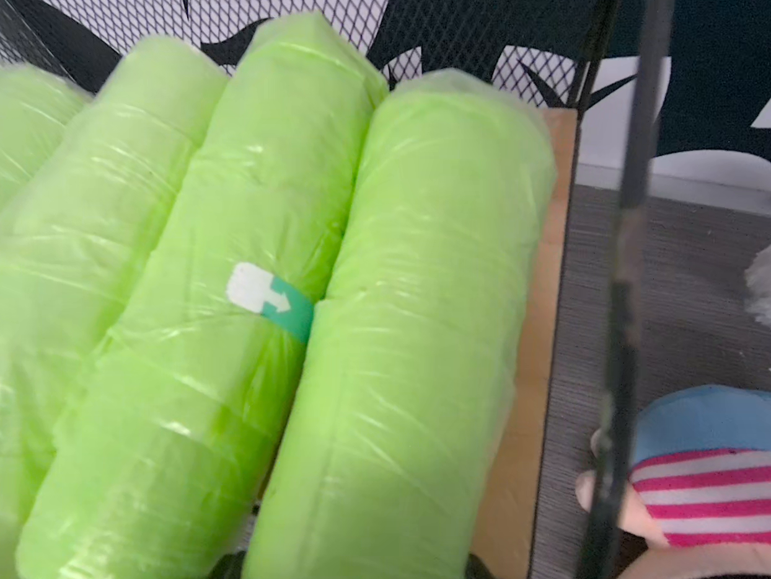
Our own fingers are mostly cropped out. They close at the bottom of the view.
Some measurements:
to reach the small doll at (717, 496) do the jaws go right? Yes
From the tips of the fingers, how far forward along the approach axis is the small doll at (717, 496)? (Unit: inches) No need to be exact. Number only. 3
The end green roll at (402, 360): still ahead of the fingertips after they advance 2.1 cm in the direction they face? No
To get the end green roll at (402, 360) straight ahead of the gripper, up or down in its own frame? up
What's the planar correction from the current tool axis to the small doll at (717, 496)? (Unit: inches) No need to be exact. right by 6, down by 2
